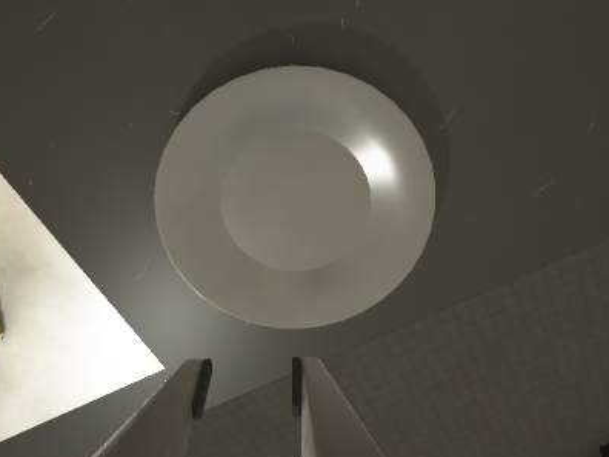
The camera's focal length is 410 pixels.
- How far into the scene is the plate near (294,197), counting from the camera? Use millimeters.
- 304 millimeters.
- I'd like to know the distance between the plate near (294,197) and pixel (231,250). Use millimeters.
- 65 millimeters.
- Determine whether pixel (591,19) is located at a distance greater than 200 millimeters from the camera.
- Yes.
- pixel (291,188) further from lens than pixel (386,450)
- No.
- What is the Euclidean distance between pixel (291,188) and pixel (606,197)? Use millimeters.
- 251 millimeters.
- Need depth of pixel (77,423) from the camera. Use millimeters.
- 391 millimeters.
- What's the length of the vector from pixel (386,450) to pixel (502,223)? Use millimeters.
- 1627 millimeters.
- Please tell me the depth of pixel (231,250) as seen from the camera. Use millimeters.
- 317 millimeters.
